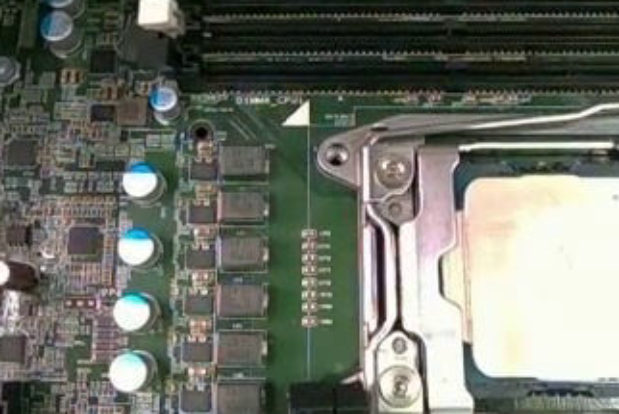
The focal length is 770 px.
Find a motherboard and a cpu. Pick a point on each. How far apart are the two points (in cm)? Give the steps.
Motherboard: at (270, 137), depth ~ 18.2 cm
Cpu: at (560, 260), depth ~ 16.4 cm
Difference in the image plane ~ 6.8 cm
Depth difference = 18.2 - 16.4 = 1.8 cm
Distance = sqrt(difference in the image plane**2 + depth difference**2) = sqrt(6.8**2 + 1.8**2) = 7.0 cm
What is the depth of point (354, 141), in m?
0.180
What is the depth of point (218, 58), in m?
0.185
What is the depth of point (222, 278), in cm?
17.2
